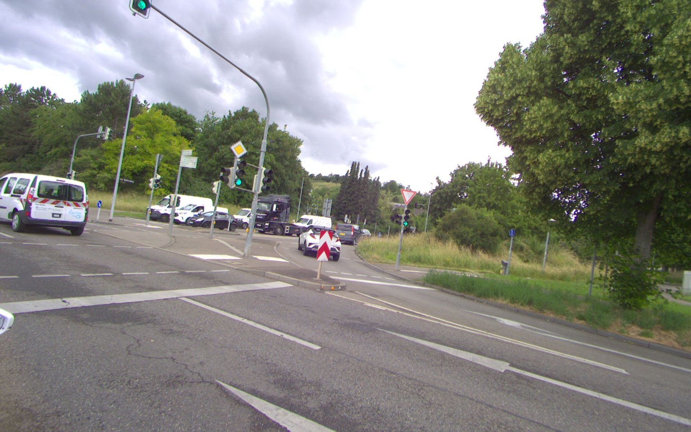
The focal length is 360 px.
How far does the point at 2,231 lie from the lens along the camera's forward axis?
35.0ft

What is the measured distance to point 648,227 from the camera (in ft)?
33.4

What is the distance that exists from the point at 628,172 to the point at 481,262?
47.7ft

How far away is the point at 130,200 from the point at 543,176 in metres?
44.3

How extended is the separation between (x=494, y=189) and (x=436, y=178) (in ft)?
38.2

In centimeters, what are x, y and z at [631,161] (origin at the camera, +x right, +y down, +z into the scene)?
(661, -145, 826)

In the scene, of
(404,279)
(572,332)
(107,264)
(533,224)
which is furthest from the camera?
(533,224)

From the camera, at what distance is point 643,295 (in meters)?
10.1

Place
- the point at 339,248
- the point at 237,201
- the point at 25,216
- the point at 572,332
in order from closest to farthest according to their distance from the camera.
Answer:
the point at 572,332 → the point at 25,216 → the point at 339,248 → the point at 237,201

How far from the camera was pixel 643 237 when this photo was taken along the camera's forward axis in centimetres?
1026

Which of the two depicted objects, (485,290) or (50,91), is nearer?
(485,290)

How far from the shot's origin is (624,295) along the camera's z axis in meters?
10.0

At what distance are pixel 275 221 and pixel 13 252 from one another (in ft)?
83.3

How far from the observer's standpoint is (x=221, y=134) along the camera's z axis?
57944 millimetres

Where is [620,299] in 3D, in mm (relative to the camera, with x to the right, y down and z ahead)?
(7980, 2064, 10358)

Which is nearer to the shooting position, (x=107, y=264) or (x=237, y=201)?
(x=107, y=264)

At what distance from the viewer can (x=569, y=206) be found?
1199 cm

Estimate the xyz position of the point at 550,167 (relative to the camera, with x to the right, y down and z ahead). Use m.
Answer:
(5.33, -1.48, 9.32)

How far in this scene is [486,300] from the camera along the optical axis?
37.6 ft

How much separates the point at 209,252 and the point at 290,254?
4.65 metres

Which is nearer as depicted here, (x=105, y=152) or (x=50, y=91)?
(x=105, y=152)

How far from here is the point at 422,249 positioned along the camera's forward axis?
80.5 ft

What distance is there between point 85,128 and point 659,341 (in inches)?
2333
